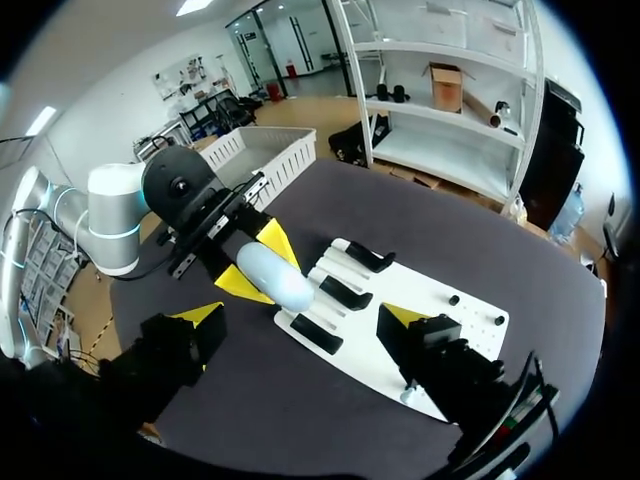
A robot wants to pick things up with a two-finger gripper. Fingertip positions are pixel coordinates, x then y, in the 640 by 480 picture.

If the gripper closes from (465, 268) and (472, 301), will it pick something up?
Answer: No

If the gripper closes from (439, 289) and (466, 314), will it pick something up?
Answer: Yes

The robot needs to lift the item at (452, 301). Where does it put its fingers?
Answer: [[448, 310], [457, 291]]

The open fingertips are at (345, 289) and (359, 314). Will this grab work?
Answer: No

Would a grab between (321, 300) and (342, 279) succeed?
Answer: Yes

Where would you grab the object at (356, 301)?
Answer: [[336, 312], [354, 284]]

